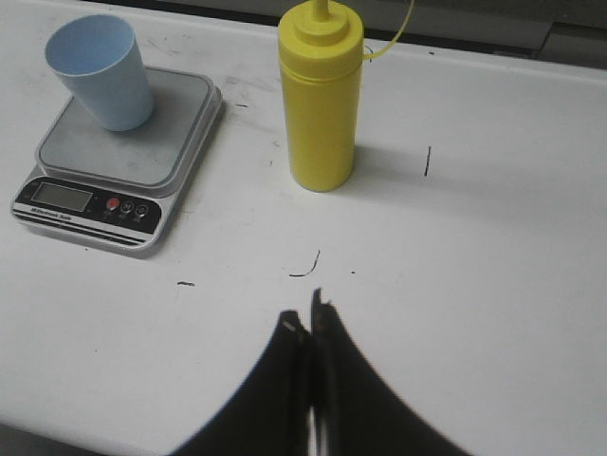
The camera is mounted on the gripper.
| depth to the scale near column 104, row 189 | 43.5 centimetres |
| the cup near column 93, row 56 est. width | 6.9 centimetres |
| greater camera distance (the bottle near column 321, row 32, the cup near column 93, row 56) | the cup |
